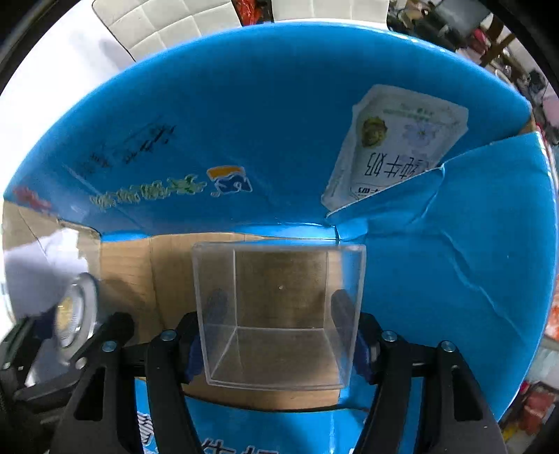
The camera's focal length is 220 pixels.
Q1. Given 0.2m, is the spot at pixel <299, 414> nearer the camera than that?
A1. Yes.

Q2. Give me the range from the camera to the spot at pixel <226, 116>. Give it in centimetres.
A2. 6.3cm from the camera.

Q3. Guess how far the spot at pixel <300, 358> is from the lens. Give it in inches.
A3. The depth is 3.9in.

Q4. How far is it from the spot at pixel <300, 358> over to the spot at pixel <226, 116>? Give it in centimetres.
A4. I'd say 11.3cm.

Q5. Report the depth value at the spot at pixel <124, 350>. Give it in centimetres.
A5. Its depth is about 6.2cm.

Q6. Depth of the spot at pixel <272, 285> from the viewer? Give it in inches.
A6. Roughly 5.3in from the viewpoint.

